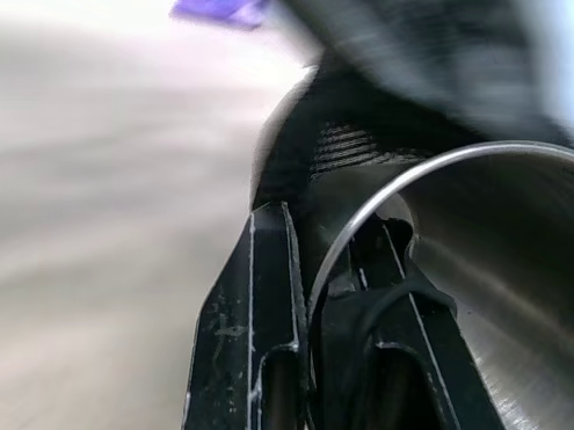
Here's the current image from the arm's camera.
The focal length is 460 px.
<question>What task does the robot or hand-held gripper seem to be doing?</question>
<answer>gripping a metal container's rim</answer>
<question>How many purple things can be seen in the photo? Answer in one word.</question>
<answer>One</answer>
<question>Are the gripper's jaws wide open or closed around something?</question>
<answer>The jaws are closed around the rim of a shiny metal container.</answer>
<question>The point at column 300, row 164 nearer to the lens than the point at column 324, row 366? Return a boolean.</question>
<answer>False</answer>
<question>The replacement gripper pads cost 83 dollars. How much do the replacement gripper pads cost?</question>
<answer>83 dollars</answer>
<question>Which is at a greater distance from the camera, the shiny steel cup at pixel column 492, row 276 or the point at column 305, row 123?</question>
<answer>The shiny steel cup at pixel column 492, row 276.</answer>
